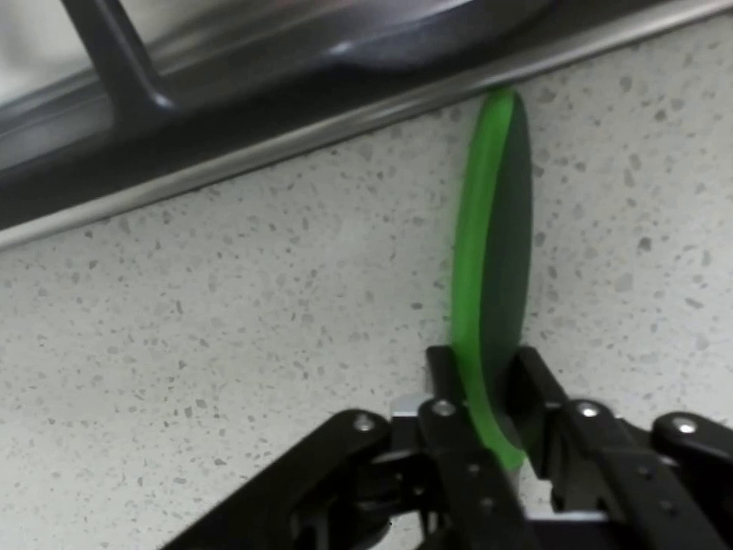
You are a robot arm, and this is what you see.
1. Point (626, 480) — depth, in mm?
85 mm
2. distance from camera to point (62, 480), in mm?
214 mm
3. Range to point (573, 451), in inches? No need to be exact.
4 in
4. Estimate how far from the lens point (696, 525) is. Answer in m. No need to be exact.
0.08 m
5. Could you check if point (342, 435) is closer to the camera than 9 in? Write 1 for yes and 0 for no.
1
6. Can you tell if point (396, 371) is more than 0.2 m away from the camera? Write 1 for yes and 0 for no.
0
